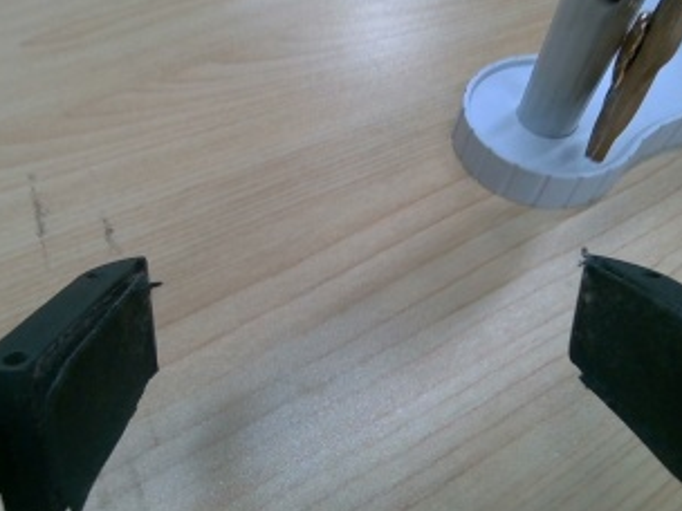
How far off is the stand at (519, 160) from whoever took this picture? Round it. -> 0.16 m
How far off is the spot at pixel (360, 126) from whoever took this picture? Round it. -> 0.18 m
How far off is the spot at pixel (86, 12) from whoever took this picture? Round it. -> 0.22 m
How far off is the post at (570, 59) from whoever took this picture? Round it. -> 0.14 m
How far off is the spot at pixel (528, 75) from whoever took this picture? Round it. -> 0.18 m
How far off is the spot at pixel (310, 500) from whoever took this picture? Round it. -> 0.12 m
